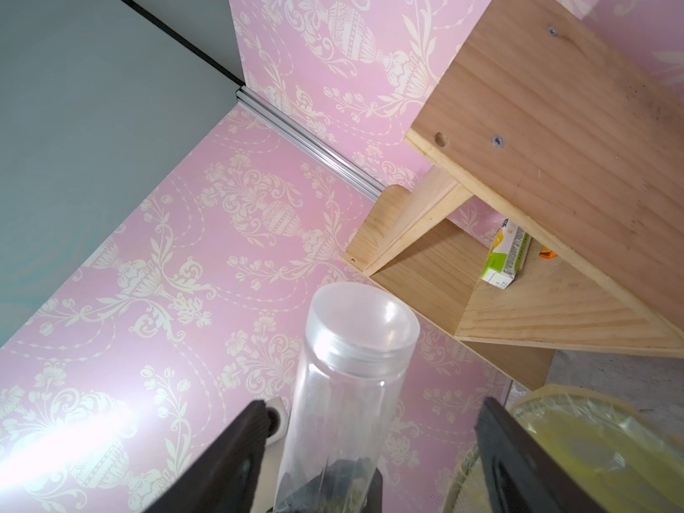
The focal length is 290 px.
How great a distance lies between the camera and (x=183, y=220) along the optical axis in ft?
2.35

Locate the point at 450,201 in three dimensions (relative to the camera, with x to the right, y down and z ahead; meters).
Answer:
(0.089, -0.042, 0.225)

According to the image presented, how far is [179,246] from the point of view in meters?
0.70

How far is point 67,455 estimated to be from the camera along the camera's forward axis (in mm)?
587

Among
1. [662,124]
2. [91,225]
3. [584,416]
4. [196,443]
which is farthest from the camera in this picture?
[91,225]

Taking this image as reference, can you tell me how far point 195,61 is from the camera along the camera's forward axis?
856mm

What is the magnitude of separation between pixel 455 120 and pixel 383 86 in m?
0.39

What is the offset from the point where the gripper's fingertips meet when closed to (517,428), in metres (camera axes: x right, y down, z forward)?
(0.038, -0.006, -0.021)

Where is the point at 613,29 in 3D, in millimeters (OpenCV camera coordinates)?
(300, -235, 286)

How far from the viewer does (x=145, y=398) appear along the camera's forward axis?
625 mm

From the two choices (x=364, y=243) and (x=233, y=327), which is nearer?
(x=364, y=243)

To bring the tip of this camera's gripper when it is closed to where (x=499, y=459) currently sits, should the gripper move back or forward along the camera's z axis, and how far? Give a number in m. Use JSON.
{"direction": "back", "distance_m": 0.018}

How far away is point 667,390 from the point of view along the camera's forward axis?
36.7cm

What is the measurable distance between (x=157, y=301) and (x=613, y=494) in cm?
77.3

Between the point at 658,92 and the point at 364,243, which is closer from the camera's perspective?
the point at 658,92

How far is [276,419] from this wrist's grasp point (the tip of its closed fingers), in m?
0.20

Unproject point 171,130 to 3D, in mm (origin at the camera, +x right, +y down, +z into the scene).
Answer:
(-436, -305, 784)

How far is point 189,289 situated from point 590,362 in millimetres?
829

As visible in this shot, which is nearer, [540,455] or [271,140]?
[540,455]

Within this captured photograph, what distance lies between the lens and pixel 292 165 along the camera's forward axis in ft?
2.59

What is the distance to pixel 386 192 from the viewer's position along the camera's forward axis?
0.61 metres

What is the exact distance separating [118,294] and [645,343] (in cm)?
85.4

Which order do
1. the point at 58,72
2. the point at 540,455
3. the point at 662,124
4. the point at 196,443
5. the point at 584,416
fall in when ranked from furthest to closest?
the point at 58,72 > the point at 196,443 > the point at 662,124 > the point at 584,416 > the point at 540,455

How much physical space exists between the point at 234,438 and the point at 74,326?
2.486 feet

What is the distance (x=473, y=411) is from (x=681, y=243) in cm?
62.7

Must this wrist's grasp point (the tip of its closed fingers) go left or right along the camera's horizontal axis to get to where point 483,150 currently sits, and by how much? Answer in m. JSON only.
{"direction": "right", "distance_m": 0.091}

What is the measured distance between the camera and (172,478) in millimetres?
601
